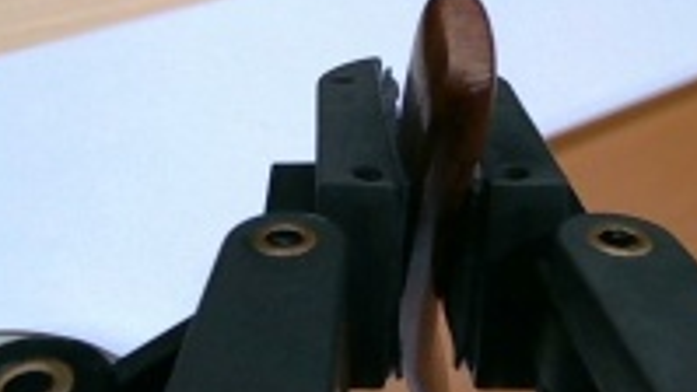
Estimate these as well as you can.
Judging from the image, how far is the wooden spoon at pixel (446, 166) from point (155, 54), in m? A rough figure will do.
Answer: 0.37 m.
Tell me if point (502, 15) is farther away than the wooden spoon at pixel (446, 166).
Answer: Yep.
Give the depth of point (204, 218) relative to the camera. Give it in m. A rough figure will do.
Answer: 0.36 m.
Point (155, 54) is how far from the camera, in m? A rough figure will do.
Answer: 0.43 m.
What's the distance between point (593, 243) and point (208, 222), in m? A rough figure will do.
Answer: 0.30 m.
